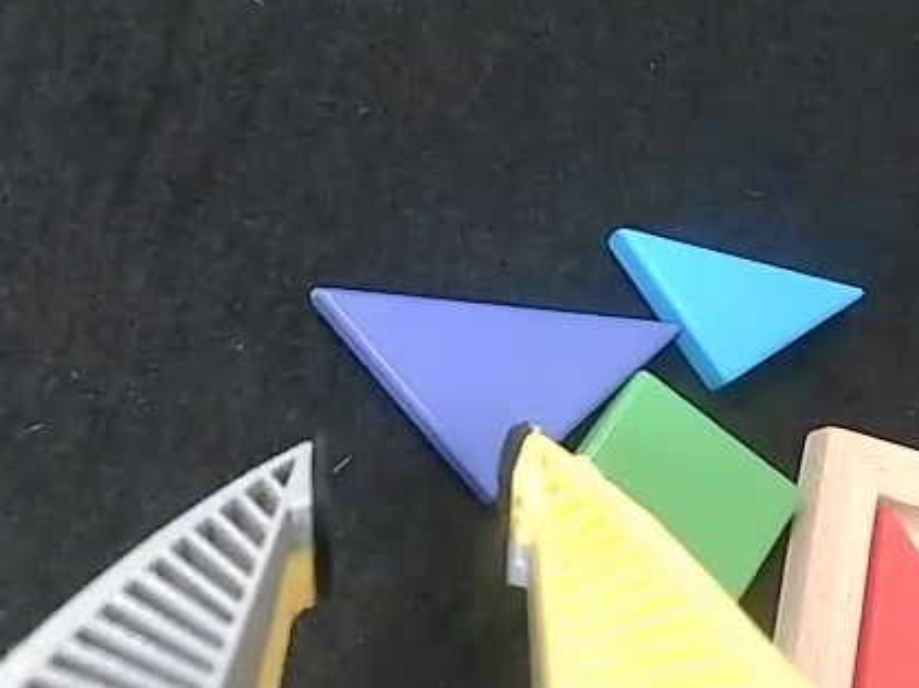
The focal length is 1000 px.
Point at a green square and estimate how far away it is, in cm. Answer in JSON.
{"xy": [693, 478], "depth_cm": 17.0}
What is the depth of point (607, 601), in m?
0.103
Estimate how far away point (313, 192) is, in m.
0.188
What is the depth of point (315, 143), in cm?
19.1
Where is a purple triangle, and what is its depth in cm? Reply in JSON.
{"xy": [493, 363], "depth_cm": 17.3}
